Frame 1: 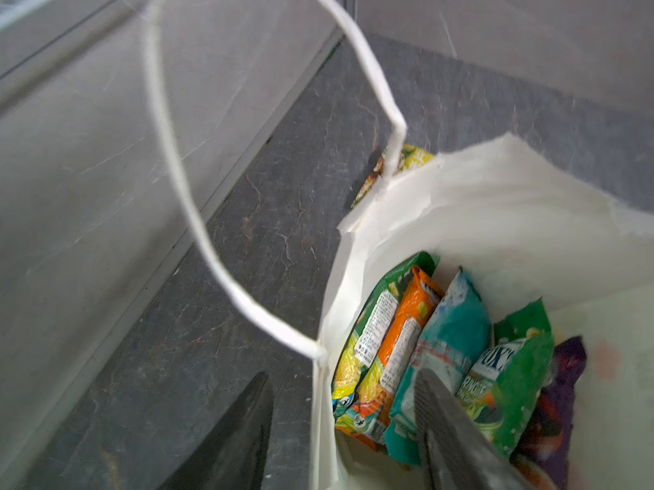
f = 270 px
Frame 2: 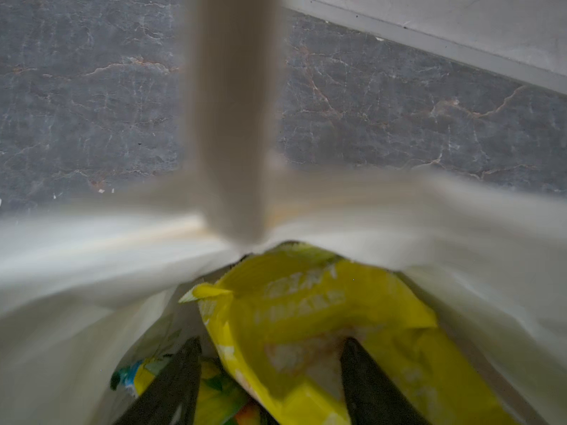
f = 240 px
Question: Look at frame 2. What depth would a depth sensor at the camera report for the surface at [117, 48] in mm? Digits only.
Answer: 286

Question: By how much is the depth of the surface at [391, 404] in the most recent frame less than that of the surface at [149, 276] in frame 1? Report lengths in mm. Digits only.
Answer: 316

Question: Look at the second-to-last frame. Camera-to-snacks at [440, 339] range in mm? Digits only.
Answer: 233

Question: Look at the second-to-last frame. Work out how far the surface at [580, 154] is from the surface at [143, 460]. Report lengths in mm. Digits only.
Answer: 717

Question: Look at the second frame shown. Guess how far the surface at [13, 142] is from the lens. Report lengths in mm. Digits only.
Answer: 277

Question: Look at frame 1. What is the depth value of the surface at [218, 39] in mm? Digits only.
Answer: 342

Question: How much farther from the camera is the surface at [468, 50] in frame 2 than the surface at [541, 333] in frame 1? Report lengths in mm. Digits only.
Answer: 107

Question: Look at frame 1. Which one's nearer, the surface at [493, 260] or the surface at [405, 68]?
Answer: surface at [493, 260]

